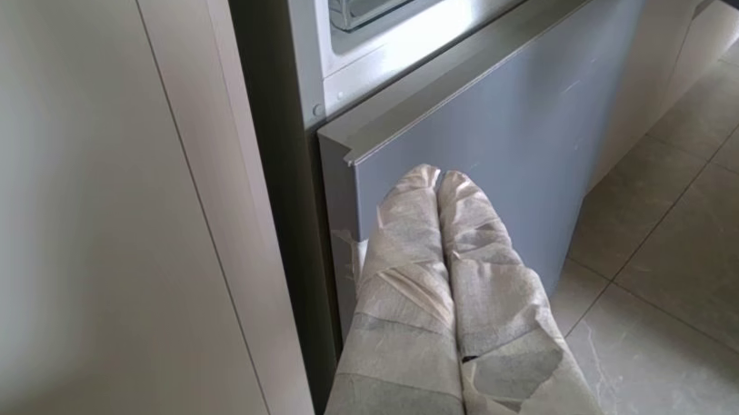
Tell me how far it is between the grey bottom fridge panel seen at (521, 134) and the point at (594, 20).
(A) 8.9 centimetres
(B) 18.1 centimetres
B
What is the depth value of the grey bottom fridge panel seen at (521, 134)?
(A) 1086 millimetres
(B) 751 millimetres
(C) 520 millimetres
B
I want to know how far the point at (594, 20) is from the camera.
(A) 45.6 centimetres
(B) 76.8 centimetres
B
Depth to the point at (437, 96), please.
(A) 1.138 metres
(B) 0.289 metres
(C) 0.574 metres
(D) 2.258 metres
C
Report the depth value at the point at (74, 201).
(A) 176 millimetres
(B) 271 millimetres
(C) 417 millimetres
C
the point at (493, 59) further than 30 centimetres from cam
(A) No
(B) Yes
B
